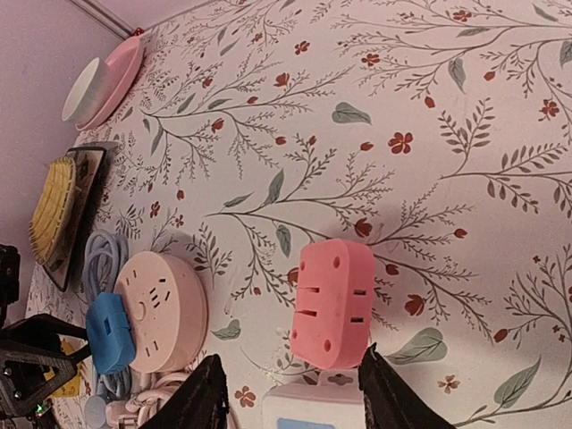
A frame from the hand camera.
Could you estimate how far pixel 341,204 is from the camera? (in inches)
7.6 inches or so.

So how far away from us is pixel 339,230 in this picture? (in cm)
18.8 centimetres, roughly.

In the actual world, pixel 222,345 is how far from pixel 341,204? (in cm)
Somewhere around 13.2 centimetres.

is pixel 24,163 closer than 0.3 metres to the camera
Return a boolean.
False

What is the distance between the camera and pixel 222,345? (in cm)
It's 20.5 centimetres away.

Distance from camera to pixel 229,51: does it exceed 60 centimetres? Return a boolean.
False

